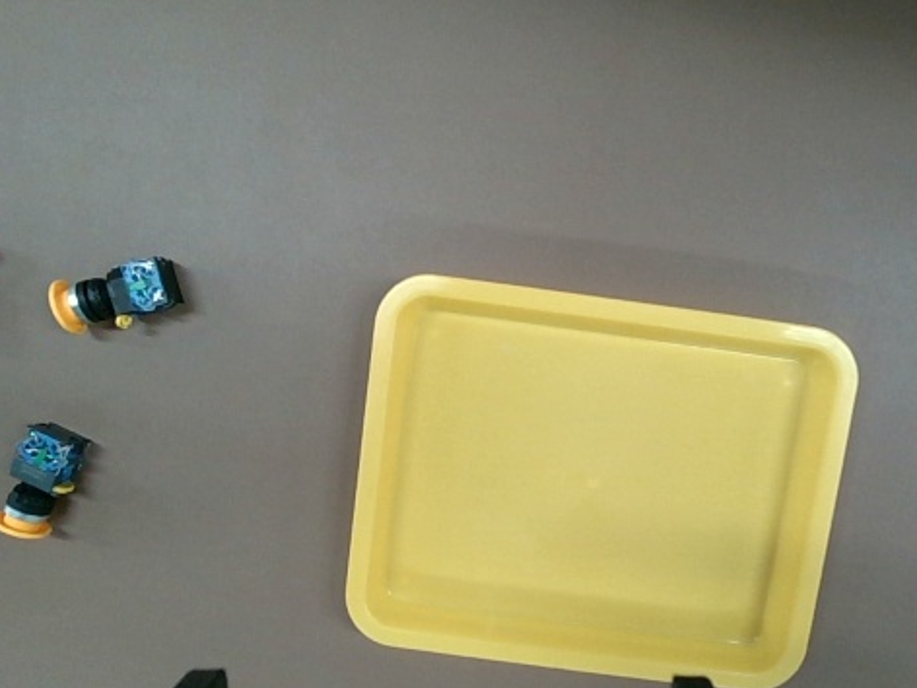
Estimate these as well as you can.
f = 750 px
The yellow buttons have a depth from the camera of 525 mm.
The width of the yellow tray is 335 mm.
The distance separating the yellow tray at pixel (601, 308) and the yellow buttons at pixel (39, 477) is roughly 410 mm.
